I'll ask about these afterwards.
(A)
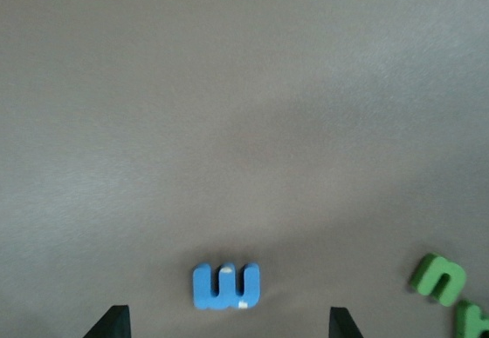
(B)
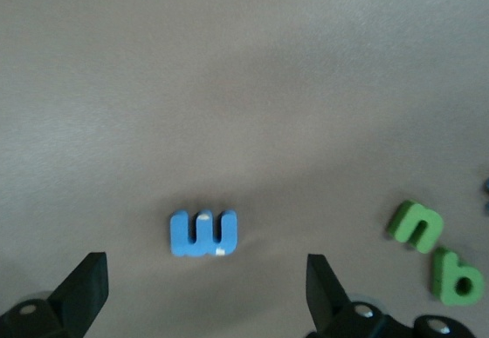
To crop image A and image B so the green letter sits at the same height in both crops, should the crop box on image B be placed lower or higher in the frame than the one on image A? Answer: higher
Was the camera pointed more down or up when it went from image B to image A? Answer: up
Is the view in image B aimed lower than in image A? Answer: yes
